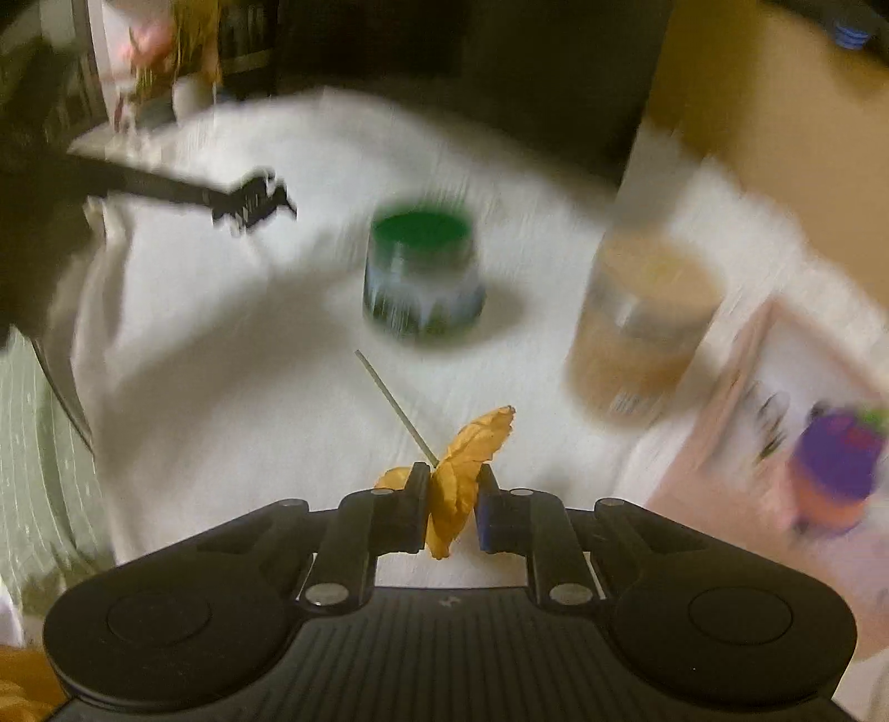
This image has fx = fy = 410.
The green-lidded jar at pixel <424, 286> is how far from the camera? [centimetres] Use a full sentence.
Looking through the camera, the green-lidded jar at pixel <424, 286> is about 24.3 centimetres away.
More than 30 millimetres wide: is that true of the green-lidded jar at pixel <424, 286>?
yes
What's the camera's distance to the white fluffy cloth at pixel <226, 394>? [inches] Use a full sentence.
The white fluffy cloth at pixel <226, 394> appears at a camera distance of 10.0 inches.
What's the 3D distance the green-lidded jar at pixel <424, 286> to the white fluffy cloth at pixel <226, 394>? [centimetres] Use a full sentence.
The direct distance between the green-lidded jar at pixel <424, 286> and the white fluffy cloth at pixel <226, 394> works out to 15.2 centimetres.
